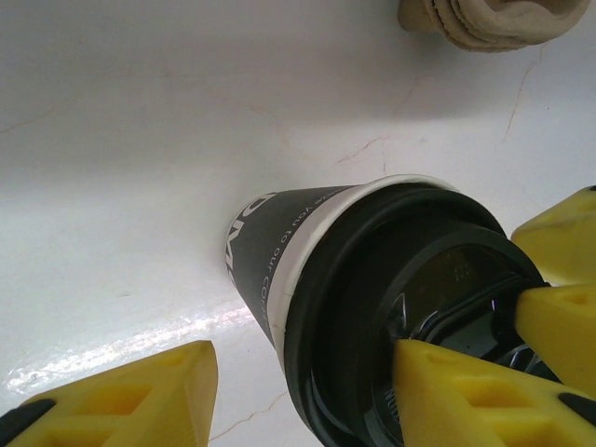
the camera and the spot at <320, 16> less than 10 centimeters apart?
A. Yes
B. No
B
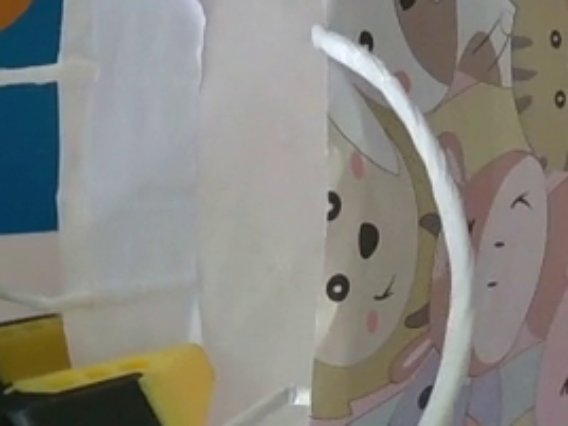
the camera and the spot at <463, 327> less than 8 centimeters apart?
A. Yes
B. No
B
